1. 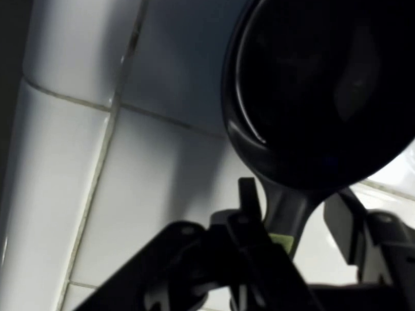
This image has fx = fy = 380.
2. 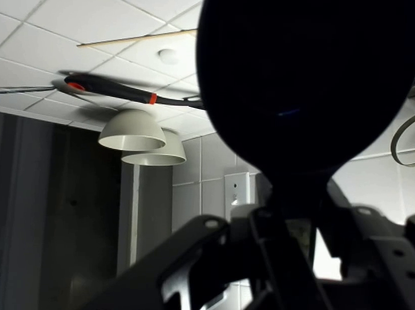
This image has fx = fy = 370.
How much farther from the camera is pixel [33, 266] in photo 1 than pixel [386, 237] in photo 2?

0.104 meters

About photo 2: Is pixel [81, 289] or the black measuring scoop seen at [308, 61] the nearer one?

the black measuring scoop seen at [308, 61]

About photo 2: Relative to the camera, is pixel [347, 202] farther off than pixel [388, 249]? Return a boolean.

true

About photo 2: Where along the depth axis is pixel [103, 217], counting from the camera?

2.985 meters

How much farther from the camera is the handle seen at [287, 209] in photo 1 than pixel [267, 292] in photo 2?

0.061 meters

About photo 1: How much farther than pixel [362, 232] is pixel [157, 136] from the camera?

0.053 meters

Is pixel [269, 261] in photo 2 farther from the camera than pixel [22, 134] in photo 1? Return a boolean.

false

